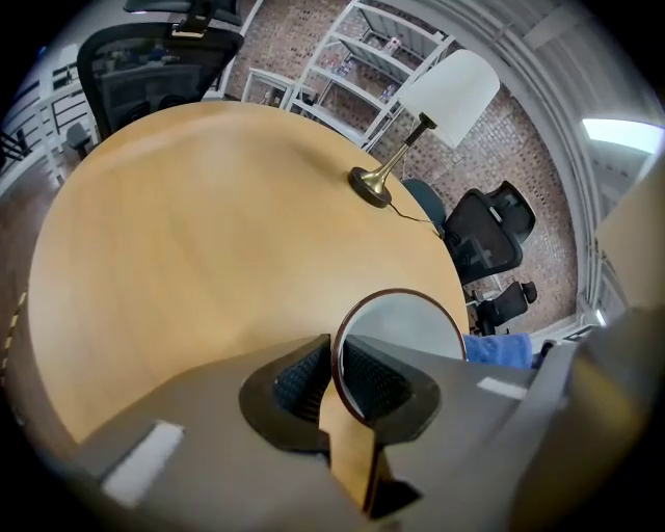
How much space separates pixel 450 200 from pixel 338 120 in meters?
1.699

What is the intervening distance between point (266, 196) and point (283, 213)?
0.120 ft

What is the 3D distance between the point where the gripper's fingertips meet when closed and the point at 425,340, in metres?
0.073

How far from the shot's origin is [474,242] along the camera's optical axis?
2.311 ft

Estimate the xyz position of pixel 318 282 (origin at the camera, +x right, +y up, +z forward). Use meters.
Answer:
(-0.019, -0.023, 0.184)

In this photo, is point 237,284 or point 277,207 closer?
point 237,284

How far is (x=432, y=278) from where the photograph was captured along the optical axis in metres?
0.346

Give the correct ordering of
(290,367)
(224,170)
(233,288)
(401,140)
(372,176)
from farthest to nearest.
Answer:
(401,140) → (372,176) → (224,170) → (233,288) → (290,367)

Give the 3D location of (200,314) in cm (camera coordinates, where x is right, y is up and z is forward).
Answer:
(-11.4, -4.4, 10.5)

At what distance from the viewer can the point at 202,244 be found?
13.1cm

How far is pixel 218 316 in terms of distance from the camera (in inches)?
4.48

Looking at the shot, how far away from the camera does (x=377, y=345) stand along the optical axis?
8.3 centimetres

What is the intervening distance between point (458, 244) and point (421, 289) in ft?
2.520

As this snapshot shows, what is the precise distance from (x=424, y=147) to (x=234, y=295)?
2.302 metres

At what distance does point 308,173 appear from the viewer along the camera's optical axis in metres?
0.284

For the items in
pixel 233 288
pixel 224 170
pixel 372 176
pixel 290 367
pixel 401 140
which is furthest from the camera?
pixel 401 140

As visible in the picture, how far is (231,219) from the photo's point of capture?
160 mm

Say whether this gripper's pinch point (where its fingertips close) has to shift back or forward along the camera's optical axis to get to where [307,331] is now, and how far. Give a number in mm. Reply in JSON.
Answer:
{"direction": "forward", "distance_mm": 39}

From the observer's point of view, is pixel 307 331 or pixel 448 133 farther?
pixel 448 133

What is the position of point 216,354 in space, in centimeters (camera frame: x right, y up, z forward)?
(-9.6, -7.5, 9.9)

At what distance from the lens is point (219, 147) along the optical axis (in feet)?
0.653

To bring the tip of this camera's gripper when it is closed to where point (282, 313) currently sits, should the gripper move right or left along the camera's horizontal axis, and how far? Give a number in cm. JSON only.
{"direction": "left", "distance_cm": 5.9}

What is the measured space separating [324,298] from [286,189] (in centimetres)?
17.9

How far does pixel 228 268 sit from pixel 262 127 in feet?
1.250

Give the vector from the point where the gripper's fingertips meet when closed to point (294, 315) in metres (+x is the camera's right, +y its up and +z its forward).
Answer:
(-0.048, 0.000, 0.041)

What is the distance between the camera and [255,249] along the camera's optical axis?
161mm

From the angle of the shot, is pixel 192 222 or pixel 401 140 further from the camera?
pixel 401 140
